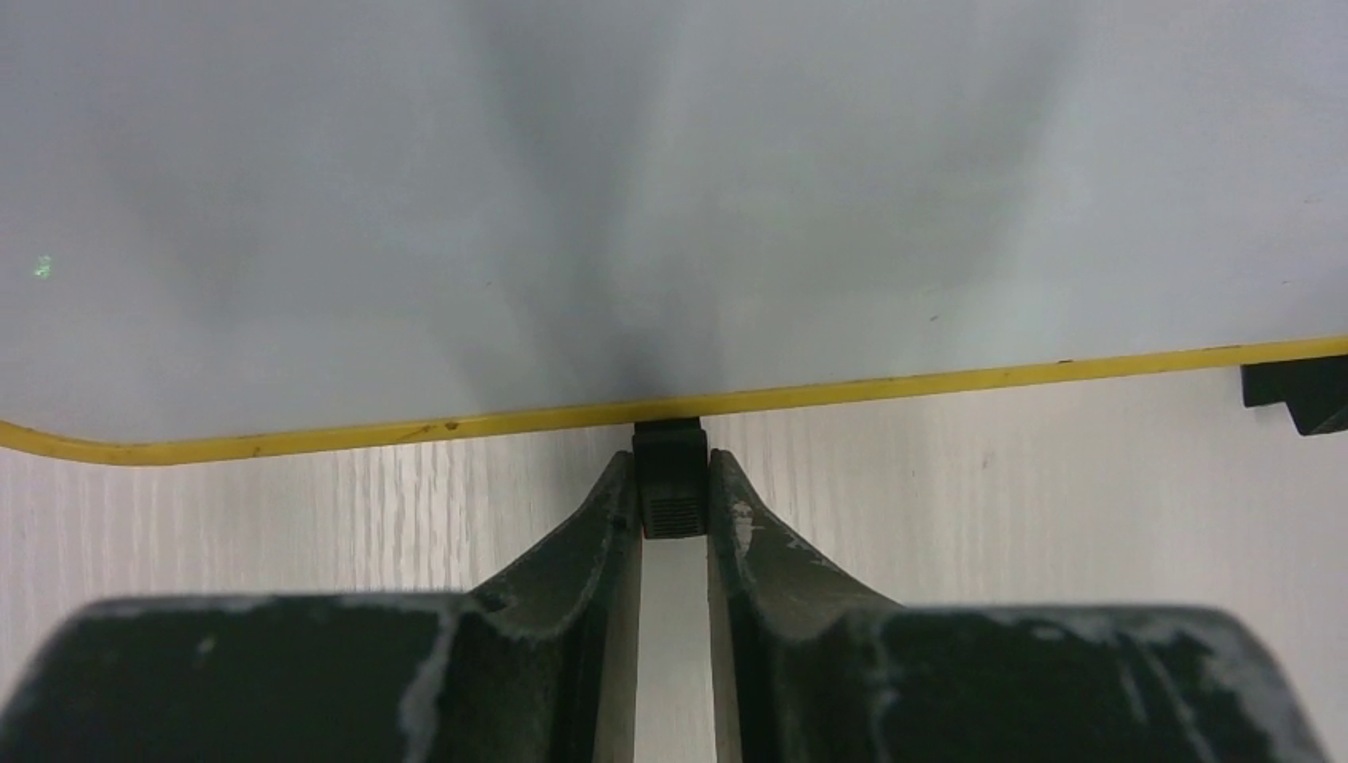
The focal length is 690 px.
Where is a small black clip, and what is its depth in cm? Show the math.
Position in the image: (670, 453)
Endpoints: (667, 419), (677, 538)
Size in the image = √((677 - 667)² + (538 - 419)²) = 119 px
Real size ≈ 2.4 cm
Depth = focal length × real size / size in the image = 690 × 2.4 / 119 = 13.9 cm
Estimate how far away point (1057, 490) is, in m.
0.167
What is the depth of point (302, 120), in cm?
7.3
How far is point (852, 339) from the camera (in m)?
0.119
